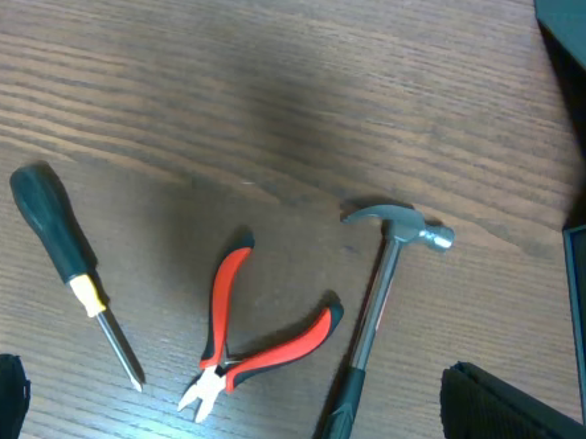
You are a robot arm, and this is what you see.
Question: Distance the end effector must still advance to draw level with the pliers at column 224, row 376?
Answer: 11.2 cm

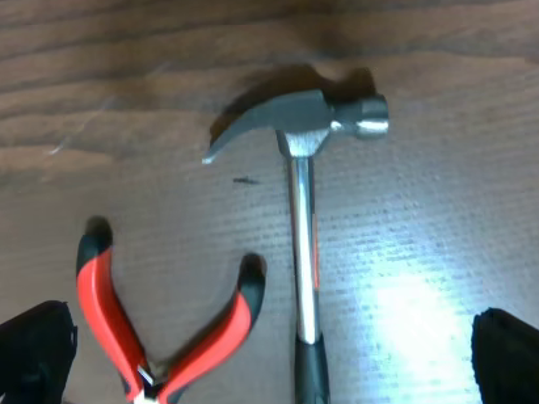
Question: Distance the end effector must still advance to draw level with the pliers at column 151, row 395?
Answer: 5.9 cm

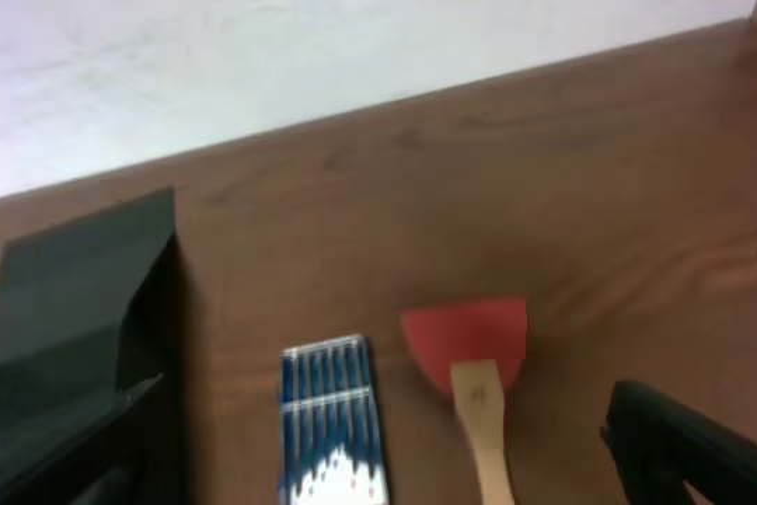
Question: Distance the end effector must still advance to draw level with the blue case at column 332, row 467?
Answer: 15.1 cm

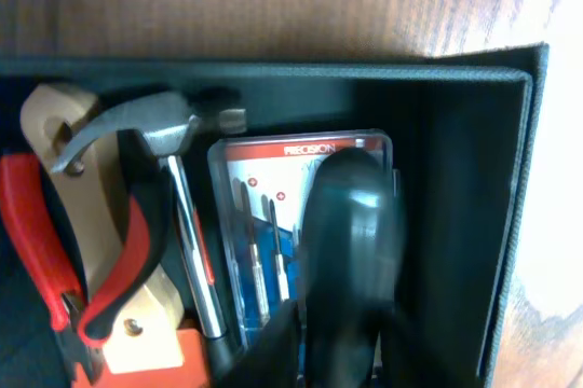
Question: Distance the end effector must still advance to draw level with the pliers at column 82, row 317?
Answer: 3.2 cm

